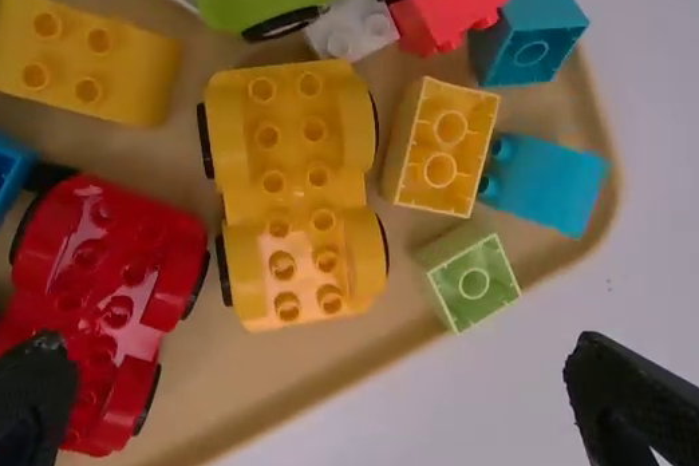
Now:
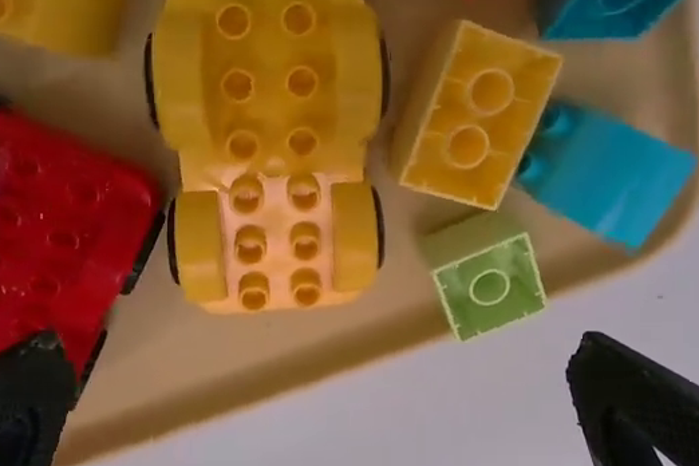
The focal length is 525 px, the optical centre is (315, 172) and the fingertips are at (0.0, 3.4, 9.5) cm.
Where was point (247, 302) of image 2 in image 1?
[284, 316]
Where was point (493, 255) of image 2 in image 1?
[472, 255]
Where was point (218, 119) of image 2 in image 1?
[255, 164]
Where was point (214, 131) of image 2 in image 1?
[253, 173]
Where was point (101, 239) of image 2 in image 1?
[163, 272]
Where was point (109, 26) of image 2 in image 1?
[163, 103]
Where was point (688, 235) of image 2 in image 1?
[618, 224]
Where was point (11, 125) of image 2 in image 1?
[89, 185]
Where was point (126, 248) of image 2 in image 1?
[184, 278]
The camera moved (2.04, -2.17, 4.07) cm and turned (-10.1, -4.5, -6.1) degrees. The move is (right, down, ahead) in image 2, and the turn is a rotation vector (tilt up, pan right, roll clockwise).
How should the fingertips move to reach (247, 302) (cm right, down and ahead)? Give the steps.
Same point in image 1: (284, 316)
Lens distortion: small
Without the rotation = (284, 316) rotated by (10.1, 4.5, 6.1) degrees = (316, 218)
Parallax in y = 218 − 302 = -84 px
Pixels from centre = 218 − 172 = 46 px
Depth = (focal length × move down − pixels from centre × move ahead) ÷ parallax = (525 × (-2.17) − 46 × 4.07) ÷ (-84) = (-1139.25 − 187.22) ÷ (-84) = -1326.47 ÷ (-84) = 15.8 cm
Right of the camera = (x − centre x) × depth ÷ focal length = (247 − 315) × 15.8 ÷ 525 = -2.0 cm
Down from the camera = (y − centre y) × depth ÷ focal length = (302 − 172) × 15.8 ÷ 525 = 3.9 cm
Offset = (right, down, depth) − fingertips = (-2.0, 3.9, 15.8) − (0.0, 3.4, 9.5) = (-2.0, 0.5, 6.3) cm
Between the fingers? no
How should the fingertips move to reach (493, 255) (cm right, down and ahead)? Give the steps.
Same point in image 1: (472, 255)
Lens distortion: small
Without the rotation = (472, 255) rotated by (10.1, 4.5, 6.1) degrees = (510, 181)
Parallax in y = 181 − 255 = -74 px
Pixels from centre = 181 − 172 = 9 px
Depth = (focal length × move down − pixels from centre × move ahead) ÷ parallax = (525 × (-2.17) − 9 × 4.07) ÷ (-74) = (-1139.25 − 36.63) ÷ (-74) = -1175.88 ÷ (-74) = 15.9 cm
Right of the camera = (x − centre x) × depth ÷ focal length = (493 − 315) × 15.9 ÷ 525 = 5.4 cm
Down from the camera = (y − centre y) × depth ÷ focal length = (255 − 172) × 15.9 ÷ 525 = 2.5 cm
Offset = (right, down, depth) − fingertips = (5.4, 2.5, 15.9) − (0.0, 3.4, 9.5) = (5.4, -0.9, 6.4) cm
Between the fingers? no
